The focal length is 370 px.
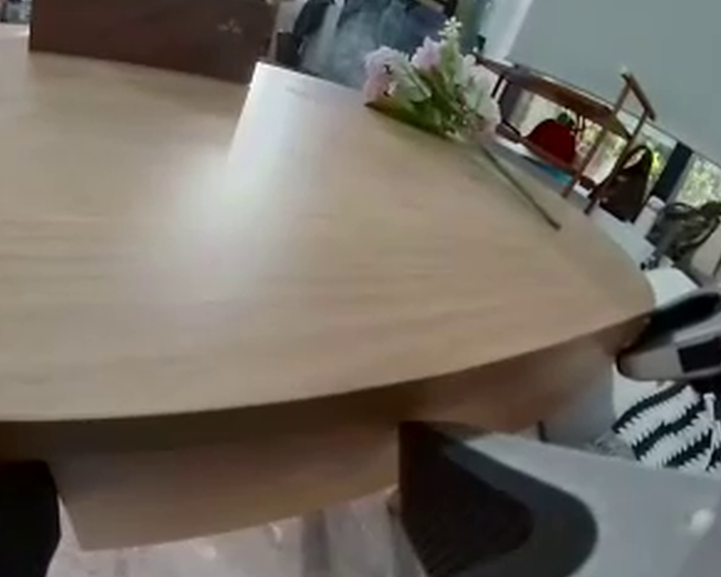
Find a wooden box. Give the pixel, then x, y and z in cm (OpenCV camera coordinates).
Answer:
(147,8), at (-14.4, -21.1, 19.9)

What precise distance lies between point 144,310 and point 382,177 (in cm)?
14.4

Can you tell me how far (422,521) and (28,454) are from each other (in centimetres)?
10.5

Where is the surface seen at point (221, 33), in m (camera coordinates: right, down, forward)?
(-0.098, -0.205, 0.242)

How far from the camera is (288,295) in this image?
0.086 meters

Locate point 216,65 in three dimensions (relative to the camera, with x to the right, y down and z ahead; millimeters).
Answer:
(-108, -184, 257)

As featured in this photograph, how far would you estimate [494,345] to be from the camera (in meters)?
0.127

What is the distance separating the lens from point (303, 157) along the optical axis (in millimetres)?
166

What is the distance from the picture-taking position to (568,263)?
8.15 inches

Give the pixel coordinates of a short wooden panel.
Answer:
(229, 489)

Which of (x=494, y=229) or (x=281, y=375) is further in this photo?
(x=494, y=229)

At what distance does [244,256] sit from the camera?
0.294 feet

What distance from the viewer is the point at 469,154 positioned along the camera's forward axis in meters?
0.382

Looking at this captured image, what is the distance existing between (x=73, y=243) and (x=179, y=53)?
0.842 feet

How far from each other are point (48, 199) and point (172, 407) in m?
0.063

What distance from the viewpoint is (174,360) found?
58mm

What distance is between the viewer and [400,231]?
0.147m

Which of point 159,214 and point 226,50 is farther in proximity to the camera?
point 226,50

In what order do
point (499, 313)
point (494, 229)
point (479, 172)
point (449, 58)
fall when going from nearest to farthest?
1. point (499, 313)
2. point (494, 229)
3. point (479, 172)
4. point (449, 58)
